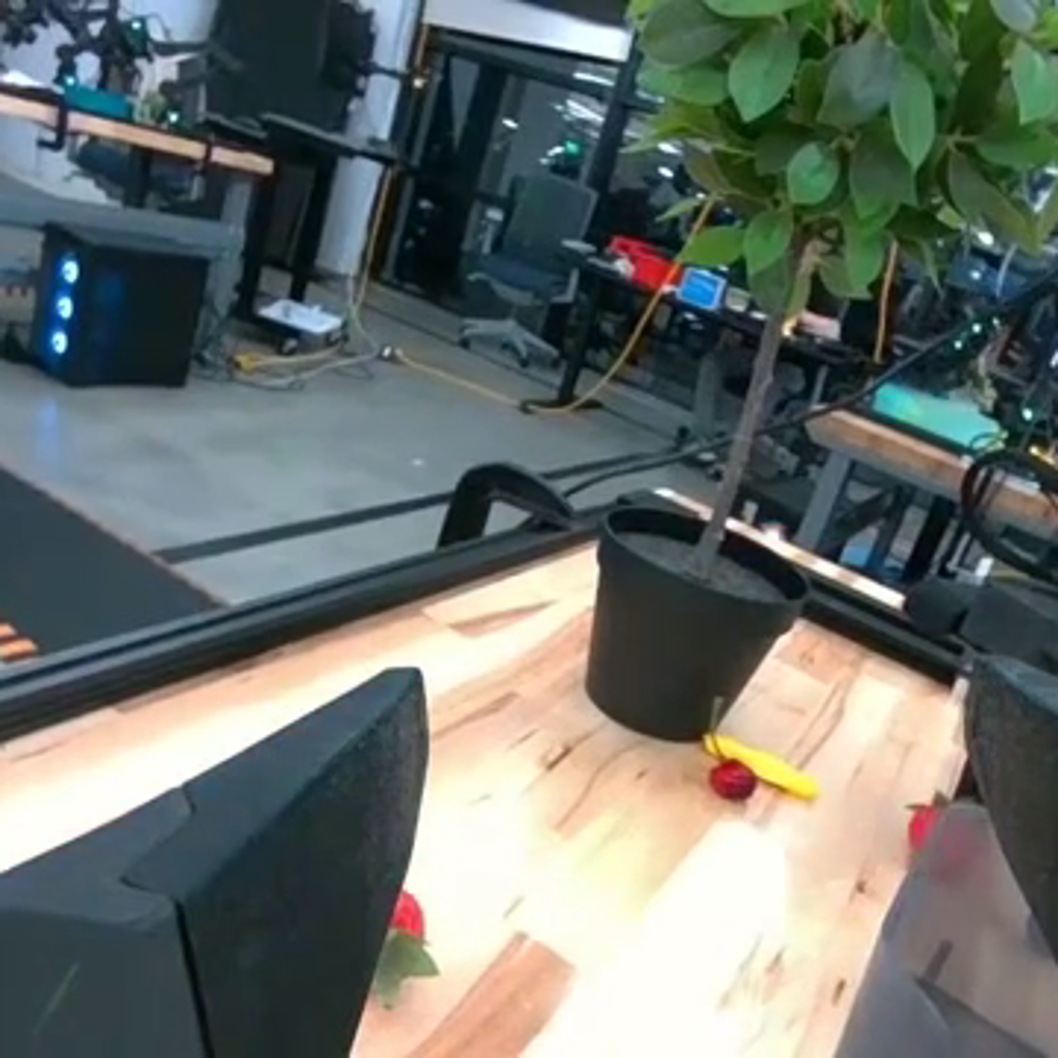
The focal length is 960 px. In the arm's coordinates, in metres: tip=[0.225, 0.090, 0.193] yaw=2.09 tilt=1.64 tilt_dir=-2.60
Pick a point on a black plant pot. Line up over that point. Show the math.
Black plant pot: at (686, 636)
Where the gripper would land: below the picture
Error right in the picture ≈ 0.072 m
Error up in the picture ≈ 0.368 m
Picture right, in the arm's axes = (cos(yaw), sin(yaw)) = (cos(2.09), sin(2.09)) = (-0.496, 0.868)
Picture up, in the arm's axes = (-sin(yaw), cos(yaw)) = (-0.868, -0.496)
Move = error right × picture right + error up × picture up = 0.072 × (-0.496, 0.868) + 0.368 × (-0.868, -0.496) = (-0.355, -0.120) m
Goal = tip + move = (0.225, 0.090) + (-0.355, -0.120) = (-0.130, -0.030) m
Distance to move = √((-0.355)² + (-0.120)²) = 0.375 m
Lined up to begin with (within 0.02 m)? 0.375 ≥ 0.02, so no
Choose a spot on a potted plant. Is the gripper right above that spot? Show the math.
Potted plant: at (874, 119)
Where the gripper would land: below the picture
Error right in the picture ≈ 0.053 m
Error up in the picture ≈ 0.305 m
Picture right, in the arm's axes = (cos(yaw), sin(yaw)) = (cos(2.09), sin(2.09)) = (-0.496, 0.868)
Picture up, in the arm's axes = (-sin(yaw), cos(yaw)) = (-0.868, -0.496)
Move = error right × picture right + error up × picture up = 0.053 × (-0.496, 0.868) + 0.305 × (-0.868, -0.496) = (-0.291, -0.105) m
Goal = tip + move = (0.225, 0.090) + (-0.291, -0.105) = (-0.066, -0.015) m
Distance to move = √((-0.291)² + (-0.105)²) = 0.309 m
Lined up (within 0.02 m)? 0.309 ≥ 0.02, so no
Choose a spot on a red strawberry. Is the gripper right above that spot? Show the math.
Red strawberry: at (730, 777)
Where the gripper would land: below the picture
Error right in the picture ≈ 0.120 m
Error up in the picture ≈ 0.353 m
Picture right, in the arm's axes = (cos(yaw), sin(yaw)) = (cos(2.09), sin(2.09)) = (-0.496, 0.868)
Picture up, in the arm's axes = (-sin(yaw), cos(yaw)) = (-0.868, -0.496)
Move = error right × picture right + error up × picture up = 0.120 × (-0.496, 0.868) + 0.353 × (-0.868, -0.496) = (-0.366, -0.071) m
Goal = tip + move = (0.225, 0.090) + (-0.366, -0.071) = (-0.141, 0.019) m
Distance to move = √((-0.366)² + (-0.071)²) = 0.373 m
Lined up (within 0.02 m)? 0.373 ≥ 0.02, so no
